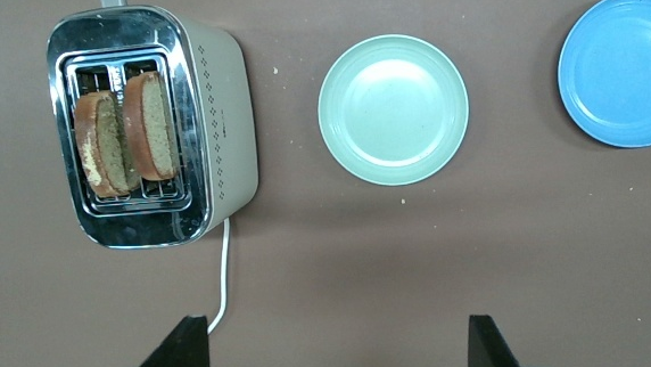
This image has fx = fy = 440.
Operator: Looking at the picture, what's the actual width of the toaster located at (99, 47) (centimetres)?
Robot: About 21.8 centimetres.
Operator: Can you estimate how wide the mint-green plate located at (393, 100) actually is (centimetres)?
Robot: About 19.8 centimetres.
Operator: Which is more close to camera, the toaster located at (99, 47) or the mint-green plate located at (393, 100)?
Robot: The toaster.
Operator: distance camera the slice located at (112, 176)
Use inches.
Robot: About 16.8 inches.
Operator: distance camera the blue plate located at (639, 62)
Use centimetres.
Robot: About 56.9 centimetres.
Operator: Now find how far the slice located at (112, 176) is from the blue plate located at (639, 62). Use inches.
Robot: About 25.0 inches.
